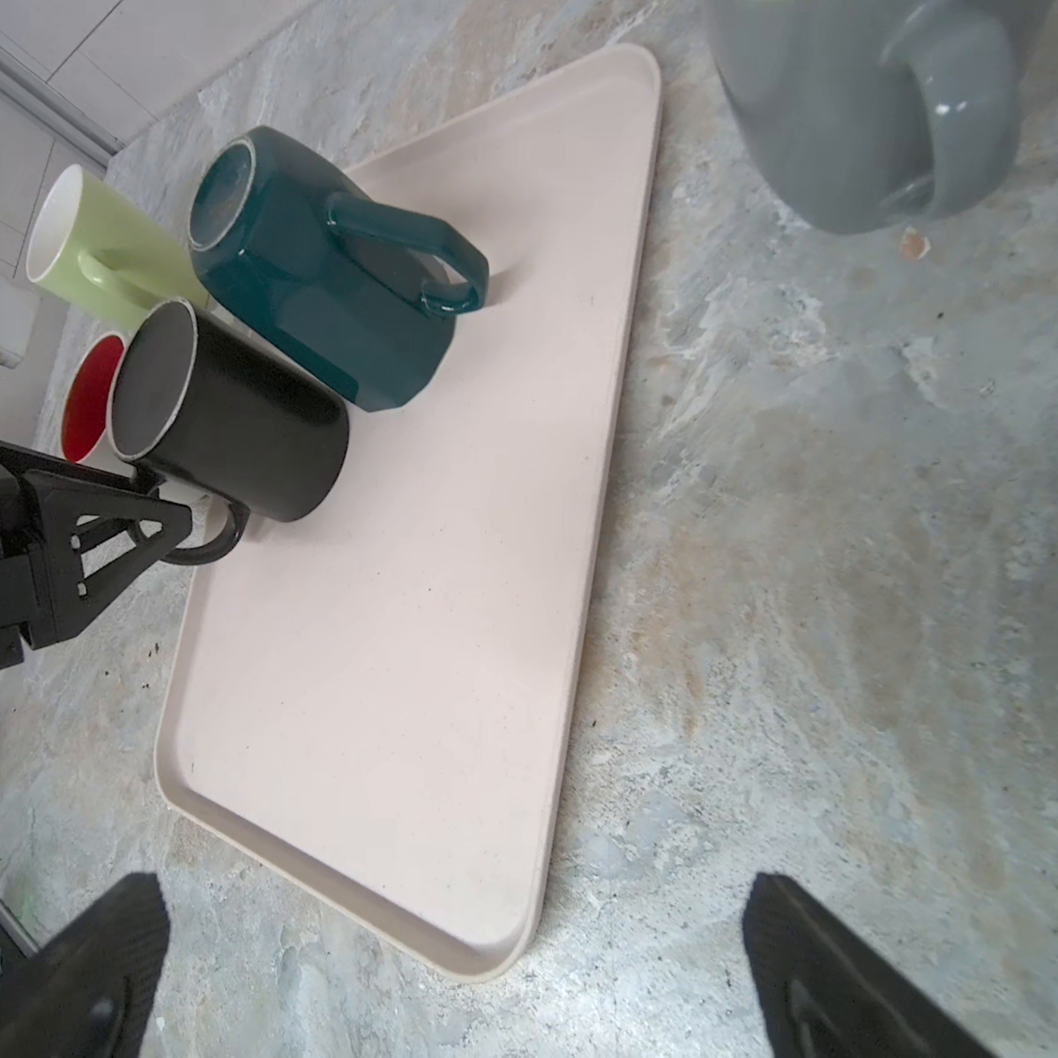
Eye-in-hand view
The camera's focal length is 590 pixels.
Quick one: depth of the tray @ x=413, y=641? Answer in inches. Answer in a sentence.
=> From the viewpoint of this photo, the tray @ x=413, y=641 is 11.4 in away.
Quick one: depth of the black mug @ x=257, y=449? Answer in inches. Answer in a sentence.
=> From the viewpoint of this photo, the black mug @ x=257, y=449 is 12.2 in away.
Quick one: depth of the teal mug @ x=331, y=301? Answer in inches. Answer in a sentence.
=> From the viewpoint of this photo, the teal mug @ x=331, y=301 is 10.5 in away.
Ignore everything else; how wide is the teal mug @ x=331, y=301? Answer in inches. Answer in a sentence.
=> From the image, the width of the teal mug @ x=331, y=301 is estimated at 2.9 in.
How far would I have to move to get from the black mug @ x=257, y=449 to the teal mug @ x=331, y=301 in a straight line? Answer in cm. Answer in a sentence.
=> As the crow flies, the black mug @ x=257, y=449 to the teal mug @ x=331, y=301 is 8.4 cm.
